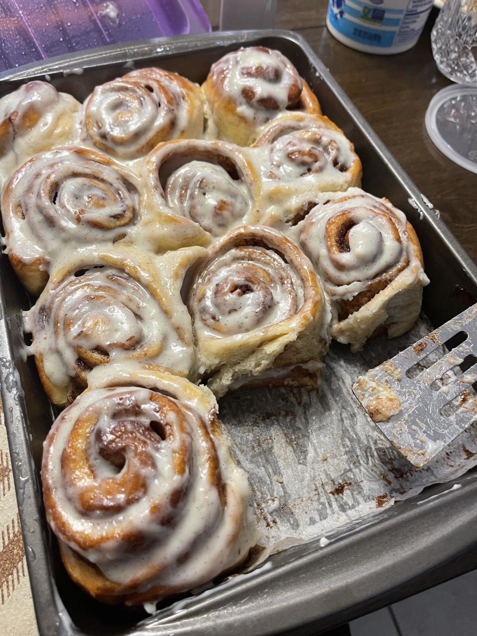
Operator: What's farther from the viewpoint: the surface at [243, 245] or the glazed cinnamon roll at [144, 488]?
Robot: The surface at [243, 245].
Operator: Straight-line distance, the glazed cinnamon roll at [144, 488] to the surface at [36, 229]?
Robot: 0.164 m.
Operator: Give an estimate of the distance between the surface at [133, 452] and the surface at [243, 245].
Robot: 0.148 m.
